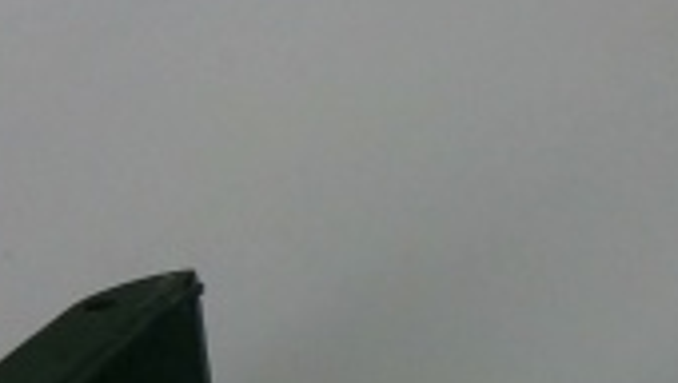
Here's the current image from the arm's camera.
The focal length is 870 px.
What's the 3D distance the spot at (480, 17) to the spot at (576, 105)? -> 0.054 m
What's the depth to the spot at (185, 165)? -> 0.267 m
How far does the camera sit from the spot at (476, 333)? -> 0.209 m
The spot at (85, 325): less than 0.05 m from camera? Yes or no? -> No
